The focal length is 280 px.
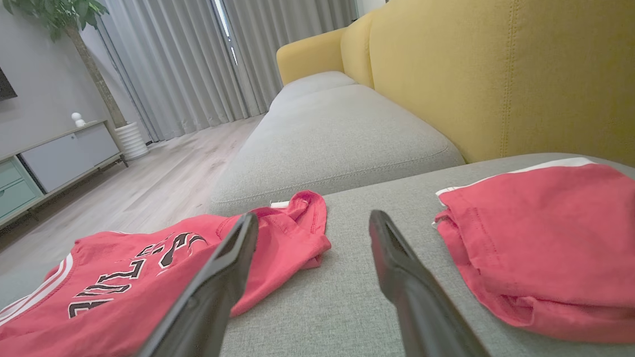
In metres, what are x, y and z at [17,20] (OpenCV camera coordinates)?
(-2.553, -1.359, 2.234)

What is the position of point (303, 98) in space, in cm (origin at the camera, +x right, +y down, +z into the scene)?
(-6.4, -36.9, 132.1)

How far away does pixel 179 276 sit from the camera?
23.4 centimetres

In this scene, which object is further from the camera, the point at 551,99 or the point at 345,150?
the point at 345,150

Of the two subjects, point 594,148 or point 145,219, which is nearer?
point 594,148

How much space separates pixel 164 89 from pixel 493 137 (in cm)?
378.7

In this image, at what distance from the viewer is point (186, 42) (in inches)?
127.75

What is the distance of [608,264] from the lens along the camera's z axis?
16.5cm

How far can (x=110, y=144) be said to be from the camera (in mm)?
2528

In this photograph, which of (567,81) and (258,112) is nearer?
(567,81)

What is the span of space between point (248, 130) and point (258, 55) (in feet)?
3.508

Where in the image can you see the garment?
(118,288)

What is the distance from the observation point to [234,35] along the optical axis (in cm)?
323.3

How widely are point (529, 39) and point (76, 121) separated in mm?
3258

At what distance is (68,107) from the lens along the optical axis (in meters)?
2.552

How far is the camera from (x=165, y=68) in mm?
3343

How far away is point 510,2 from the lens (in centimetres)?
42.5

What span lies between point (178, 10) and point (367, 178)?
3.572m
